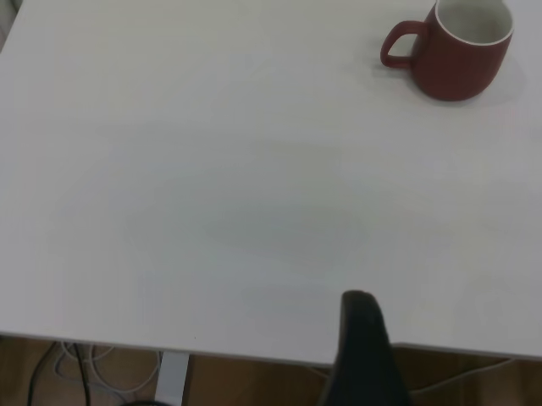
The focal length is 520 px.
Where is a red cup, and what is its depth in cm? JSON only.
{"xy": [462, 47], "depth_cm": 48.6}
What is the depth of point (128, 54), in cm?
57.1
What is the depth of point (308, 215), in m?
0.50
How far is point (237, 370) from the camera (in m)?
1.27
